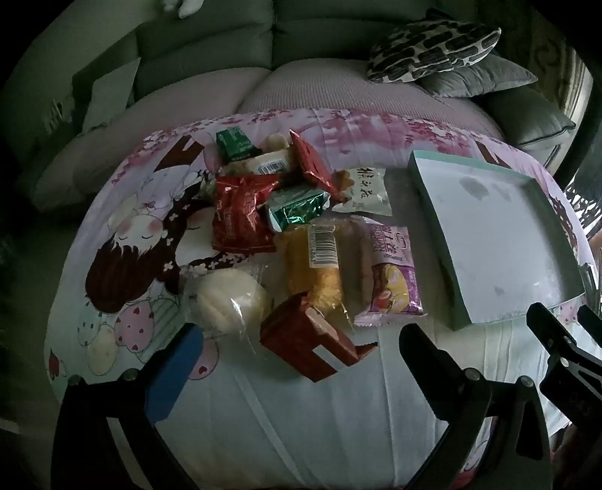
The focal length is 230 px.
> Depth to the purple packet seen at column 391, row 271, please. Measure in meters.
The purple packet seen at column 391, row 271 appears at a camera distance of 0.174 m.
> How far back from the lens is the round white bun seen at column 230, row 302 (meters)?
The z-distance from the camera to the round white bun seen at column 230, row 302 is 0.166 m.
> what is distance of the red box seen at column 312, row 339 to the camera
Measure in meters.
The red box seen at column 312, row 339 lies at roughly 0.145 m from the camera.
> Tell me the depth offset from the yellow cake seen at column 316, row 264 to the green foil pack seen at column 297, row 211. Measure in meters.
The extra depth of the green foil pack seen at column 297, row 211 over the yellow cake seen at column 316, row 264 is 0.039 m.
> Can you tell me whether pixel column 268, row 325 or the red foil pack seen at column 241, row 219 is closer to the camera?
Of pixel column 268, row 325 and the red foil pack seen at column 241, row 219, the shallower in depth is pixel column 268, row 325.
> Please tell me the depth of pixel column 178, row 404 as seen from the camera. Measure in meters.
Pixel column 178, row 404 is at a depth of 0.161 m.
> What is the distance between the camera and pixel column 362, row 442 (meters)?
The distance from the camera to pixel column 362, row 442 is 0.140 m.
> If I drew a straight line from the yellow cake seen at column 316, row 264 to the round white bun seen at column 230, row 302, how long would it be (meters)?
Taking depth into account, the yellow cake seen at column 316, row 264 and the round white bun seen at column 230, row 302 are 0.072 m apart.
